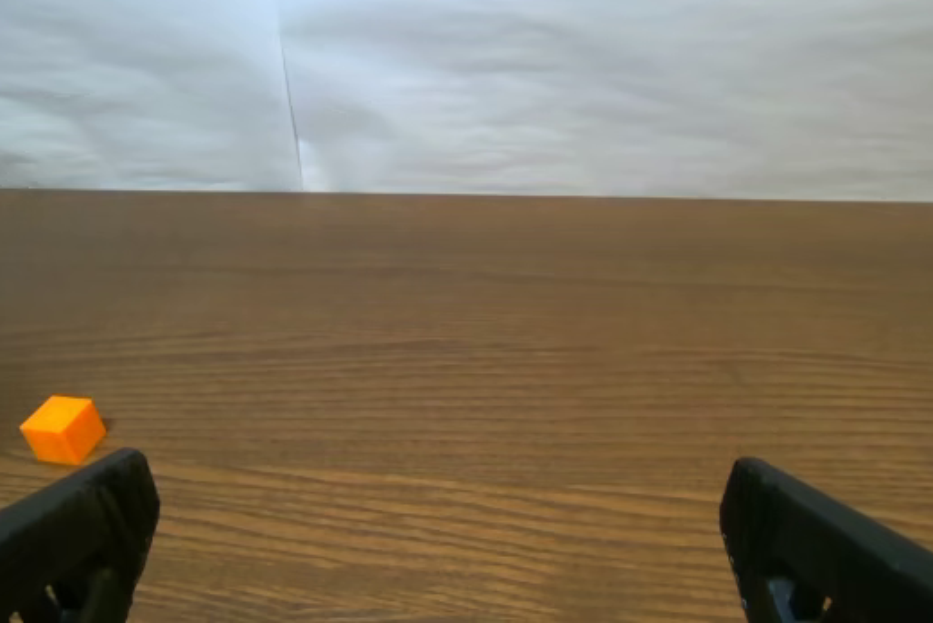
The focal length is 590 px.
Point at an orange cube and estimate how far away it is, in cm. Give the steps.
Location: (63, 431)
Endpoints: (37, 457), (92, 403)
Apparent span = √((92 - 37)² + (457 - 403)²) = 77 px
Physical span ≈ 4.3 cm
Distance from the camera = focal length · physical span / apparent span = 590 · 4.3 / 77 = 32.9 cm
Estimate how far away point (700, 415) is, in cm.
34.4
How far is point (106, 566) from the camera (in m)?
0.085
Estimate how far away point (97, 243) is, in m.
0.554
